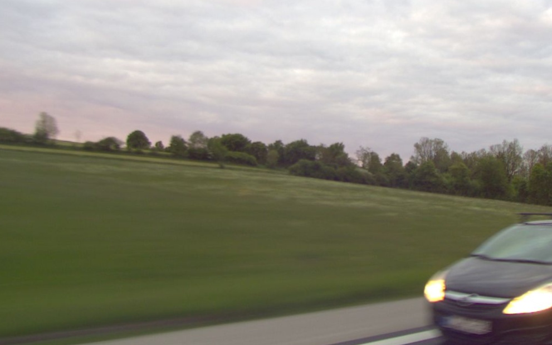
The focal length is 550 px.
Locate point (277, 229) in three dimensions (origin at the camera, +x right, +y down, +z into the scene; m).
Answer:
(0.09, 2.30, 23.00)

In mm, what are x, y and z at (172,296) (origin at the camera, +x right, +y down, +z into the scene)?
(-1598, 1866, 8728)

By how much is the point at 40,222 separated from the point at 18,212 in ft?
10.1

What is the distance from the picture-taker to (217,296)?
8.39 metres

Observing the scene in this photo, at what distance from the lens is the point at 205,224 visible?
2367cm

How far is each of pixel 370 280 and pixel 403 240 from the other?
13.8 metres

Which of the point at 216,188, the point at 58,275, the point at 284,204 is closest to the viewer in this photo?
the point at 58,275

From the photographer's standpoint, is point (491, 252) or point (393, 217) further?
point (393, 217)

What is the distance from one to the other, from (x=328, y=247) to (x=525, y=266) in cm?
1349

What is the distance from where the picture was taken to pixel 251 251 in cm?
1706

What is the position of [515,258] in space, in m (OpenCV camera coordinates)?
(2.74, 0.95, 6.06)

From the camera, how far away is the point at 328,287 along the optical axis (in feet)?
31.5

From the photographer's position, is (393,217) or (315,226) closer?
(315,226)

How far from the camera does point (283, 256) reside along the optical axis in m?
17.2

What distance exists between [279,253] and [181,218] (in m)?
10.1

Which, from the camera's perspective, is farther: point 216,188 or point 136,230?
point 216,188

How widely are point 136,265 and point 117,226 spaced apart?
6631mm

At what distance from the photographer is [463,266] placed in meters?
6.45

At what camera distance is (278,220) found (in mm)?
28774

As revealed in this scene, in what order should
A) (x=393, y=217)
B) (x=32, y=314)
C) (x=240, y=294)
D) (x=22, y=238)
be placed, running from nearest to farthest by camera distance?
(x=32, y=314)
(x=240, y=294)
(x=22, y=238)
(x=393, y=217)

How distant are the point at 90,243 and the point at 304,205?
86.8 feet

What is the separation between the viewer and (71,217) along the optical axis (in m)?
21.8

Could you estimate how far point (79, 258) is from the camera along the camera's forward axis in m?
13.8
